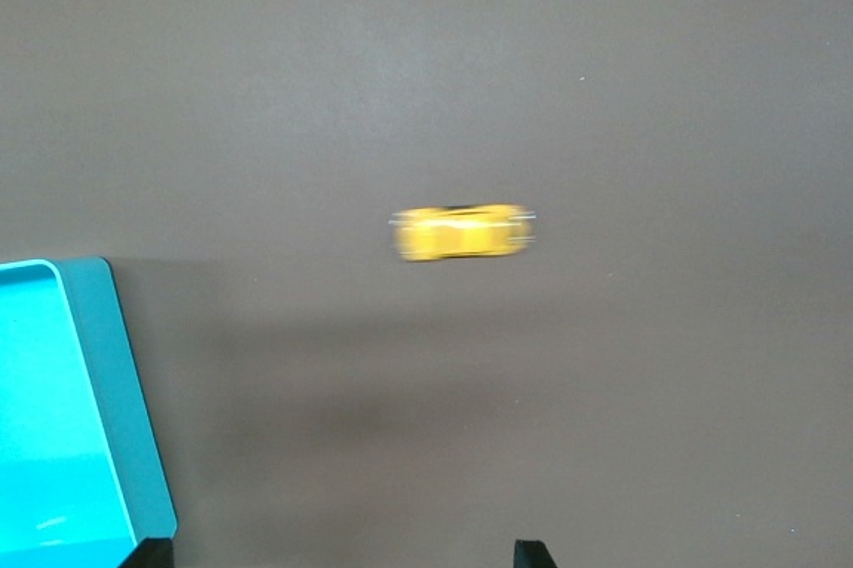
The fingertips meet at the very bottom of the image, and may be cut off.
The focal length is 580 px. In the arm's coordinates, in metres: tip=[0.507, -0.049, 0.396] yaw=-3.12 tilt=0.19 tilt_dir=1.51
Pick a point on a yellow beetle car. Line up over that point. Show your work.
Yellow beetle car: pixel (448, 232)
Going straight down, the gripper lands at: (378, 283)
Error right in the image ≈ 0.067 m
Error up in the image ≈ 0.048 m
Image right, in the arm's axes = (cos(yaw), sin(yaw)) = (cos(-3.12), sin(-3.12)) = (-1.000, -0.022)
Image up, in the arm's axes = (-sin(yaw), cos(yaw)) = (0.022, -1.000)
Move = error right · image right + error up · image up = 0.067 · (-1.000, -0.022) + 0.048 · (0.022, -1.000) = (-0.066, -0.049) m
Target = tip + move = (0.507, -0.049) + (-0.066, -0.049) = (0.441, -0.098) m
Distance to move = √((-0.066)² + (-0.049)²) = 0.082 m
Already lined up (within 0.02 m)? 0.082 ≥ 0.02, so no
